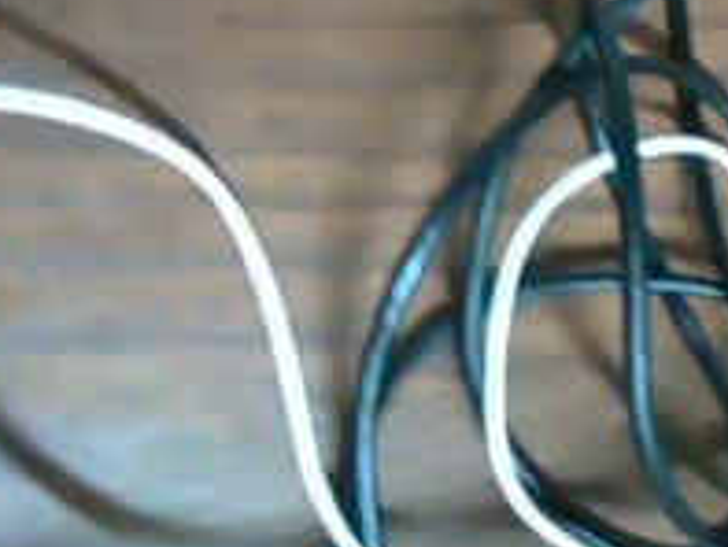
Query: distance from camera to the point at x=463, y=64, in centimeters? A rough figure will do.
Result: The distance between the lens and the point at x=463, y=64 is 25 centimeters.
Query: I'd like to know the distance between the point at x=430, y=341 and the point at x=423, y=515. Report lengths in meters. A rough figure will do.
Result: In the real scene, the point at x=430, y=341 and the point at x=423, y=515 are separated by 0.04 meters, point to point.
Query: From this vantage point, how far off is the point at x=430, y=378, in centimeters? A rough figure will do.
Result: The range from the camera to the point at x=430, y=378 is 25 centimeters.
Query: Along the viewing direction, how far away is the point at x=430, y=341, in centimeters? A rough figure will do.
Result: The point at x=430, y=341 appears at a camera distance of 25 centimeters.
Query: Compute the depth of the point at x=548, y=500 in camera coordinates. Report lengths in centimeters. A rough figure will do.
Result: The camera sees the point at x=548, y=500 at a depth of 26 centimeters.
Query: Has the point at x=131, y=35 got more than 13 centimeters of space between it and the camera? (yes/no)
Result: yes
